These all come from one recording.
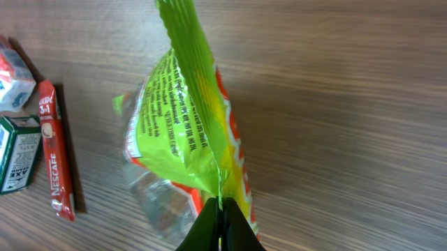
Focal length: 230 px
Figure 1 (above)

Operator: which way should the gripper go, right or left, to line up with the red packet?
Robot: left
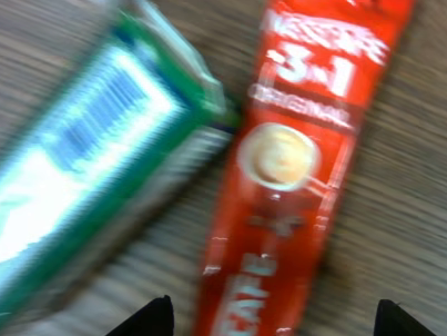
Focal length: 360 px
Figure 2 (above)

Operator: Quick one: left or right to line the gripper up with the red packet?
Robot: right
